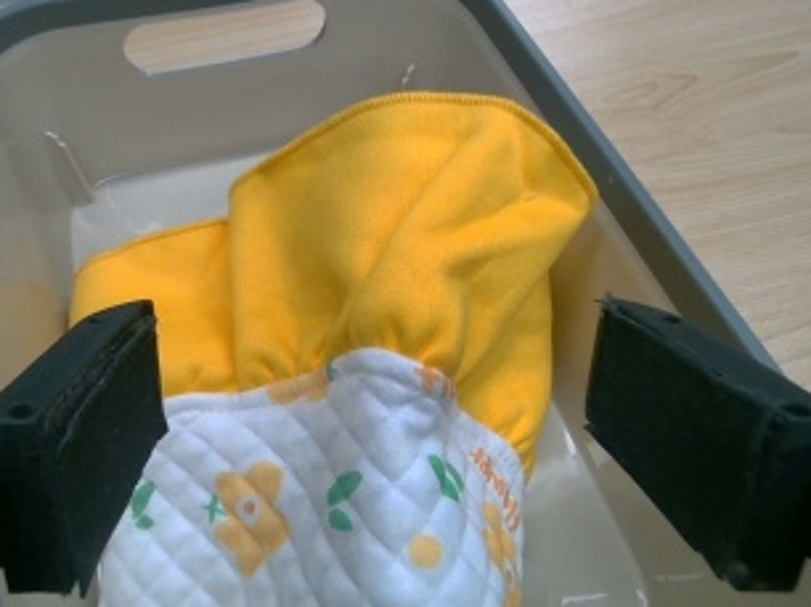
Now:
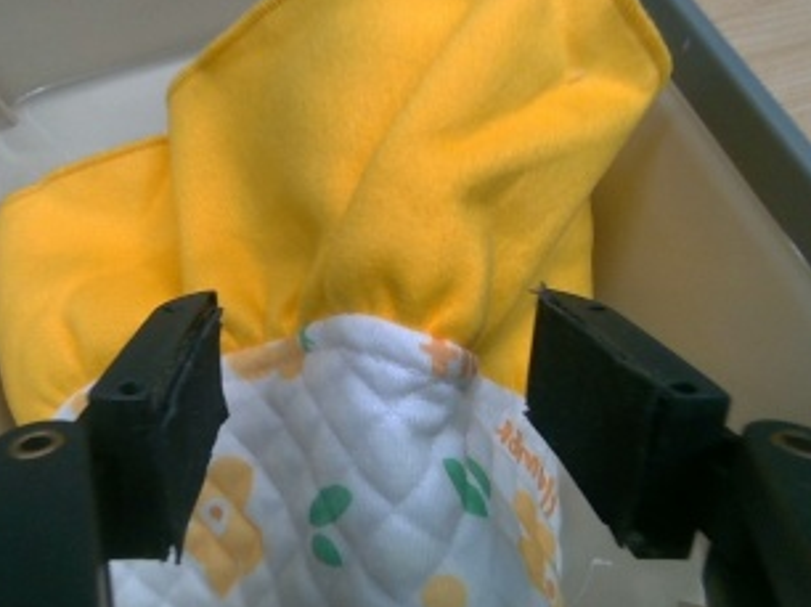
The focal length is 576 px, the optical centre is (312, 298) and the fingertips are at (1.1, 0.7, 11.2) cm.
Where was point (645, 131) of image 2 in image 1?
[584, 238]
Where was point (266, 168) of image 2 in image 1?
[305, 246]
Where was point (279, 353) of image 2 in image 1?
[308, 384]
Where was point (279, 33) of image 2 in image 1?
[322, 153]
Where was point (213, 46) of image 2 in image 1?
[270, 157]
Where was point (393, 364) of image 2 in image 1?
[395, 382]
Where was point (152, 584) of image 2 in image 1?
[190, 571]
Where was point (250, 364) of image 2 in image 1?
[284, 392]
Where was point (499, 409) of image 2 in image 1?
[473, 437]
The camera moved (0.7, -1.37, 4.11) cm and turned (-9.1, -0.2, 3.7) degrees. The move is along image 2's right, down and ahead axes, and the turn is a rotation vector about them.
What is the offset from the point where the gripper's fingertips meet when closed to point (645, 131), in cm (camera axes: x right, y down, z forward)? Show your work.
Match in image 1: (584, 238)
Lens distortion: small
Corrected for the turn = (584, 238) rotated by (9.1, 0.2, -3.7) degrees = (588, 125)
Disparity in x = 588 - 645 = -57 px
Pixels from centre = 588 - 312 = 276 px
Depth = (focal length * move right - pixels from centre * move ahead) / disparity = (576 * 0.7 - 276 * 4.11) / (-57) = (403.2 - 1134.36) / (-57) = -731.16 / (-57) = 12.8 cm
Right of the camera = (x - centre x) * depth / focal length = (645 - 312) * 12.8 / 576 = 7.4 cm
Down from the camera = (y - centre y) * depth / focal length = (131 - 298) * 12.8 / 576 = -3.7 cm
From the fingertips = (right, down, depth) - fingertips = (7.4, -3.7, 12.8) - (1.1, 0.7, 11.2) = (6.3, -4.4, 1.6) cm
Between the fingers? no
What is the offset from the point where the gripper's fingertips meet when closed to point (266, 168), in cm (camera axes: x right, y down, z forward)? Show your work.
Match in image 1: (305, 246)
Lens distortion: small
Corrected for the turn = (305, 246) rotated by (9.1, 0.2, -3.7) degrees = (300, 152)
Disparity in x = 300 - 266 = 34 px
Pixels from centre = 300 - 312 = -12 px
Depth = (focal length * move right - pixels from centre * move ahead) / disparity = (576 * 0.7 - (-12) * 4.11) / 34 = (403.2 - (-49.32)) / 34 = 452.52 / 34 = 13.3 cm
Right of the camera = (x - centre x) * depth / focal length = (266 - 312) * 13.3 / 576 = -1.1 cm
Down from the camera = (y - centre y) * depth / focal length = (168 - 298) * 13.3 / 576 = -3.0 cm
From the fingertips = (right, down, depth) - fingertips = (-1.1, -3.0, 13.3) - (1.1, 0.7, 11.2) = (-2.2, -3.7, 2.1) cm
Between the fingers? no
